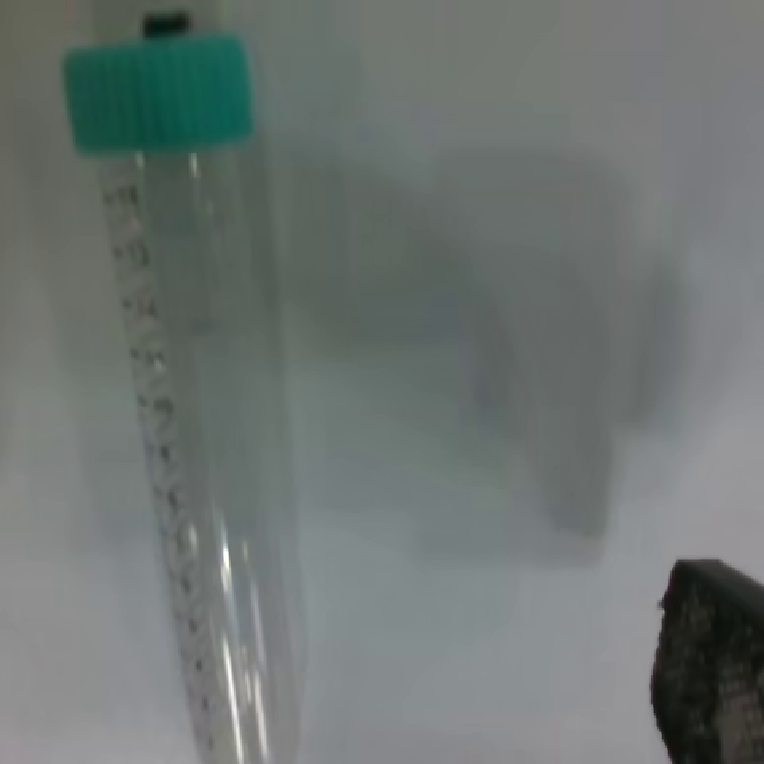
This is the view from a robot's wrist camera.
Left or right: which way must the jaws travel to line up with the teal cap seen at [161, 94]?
left
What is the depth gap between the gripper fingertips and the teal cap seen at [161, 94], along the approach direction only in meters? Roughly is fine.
approximately 0.02 m
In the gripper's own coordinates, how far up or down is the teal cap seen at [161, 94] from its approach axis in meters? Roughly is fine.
0.06 m up
